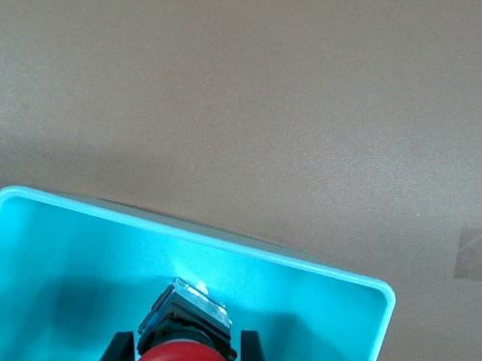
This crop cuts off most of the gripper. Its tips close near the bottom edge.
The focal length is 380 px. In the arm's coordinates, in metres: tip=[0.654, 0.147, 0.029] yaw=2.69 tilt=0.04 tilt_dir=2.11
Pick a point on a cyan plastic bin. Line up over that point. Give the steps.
Cyan plastic bin: at (24, 263)
Going straight down, the gripper lands at: (187, 352)
Error right in the picture ≈ -0.063 m
Error up in the picture ≈ 0.044 m
Picture right, in the arm's axes = (cos(yaw), sin(yaw)) = (cos(2.69), sin(2.69)) = (-0.900, 0.436)
Picture up, in the arm's axes = (-sin(yaw), cos(yaw)) = (-0.436, -0.900)
Move = error right × picture right + error up × picture up = -0.063 × (-0.900, 0.436) + 0.044 × (-0.436, -0.900) = (0.038, -0.067) m
New position = tip + move = (0.654, 0.147) + (0.038, -0.067) = (0.692, 0.080) m
Length of the move = √(0.038² + (-0.067)²) = 0.077 m
Already lined up (within 0.02 m)? 0.077 ≥ 0.02, so no
